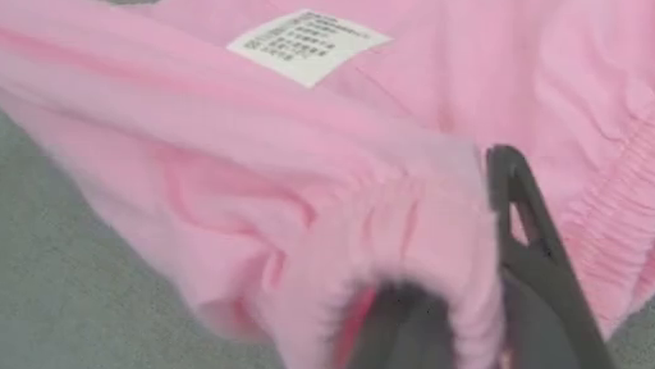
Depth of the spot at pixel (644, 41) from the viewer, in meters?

0.171 m, roughly.

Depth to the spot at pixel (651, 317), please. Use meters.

0.162 m from the camera.

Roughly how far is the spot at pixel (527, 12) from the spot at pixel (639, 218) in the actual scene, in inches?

3.2 in

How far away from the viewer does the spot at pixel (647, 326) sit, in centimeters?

Its depth is about 16.2 cm.

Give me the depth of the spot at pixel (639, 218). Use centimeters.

Its depth is about 15.3 cm.

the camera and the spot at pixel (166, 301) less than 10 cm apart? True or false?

false

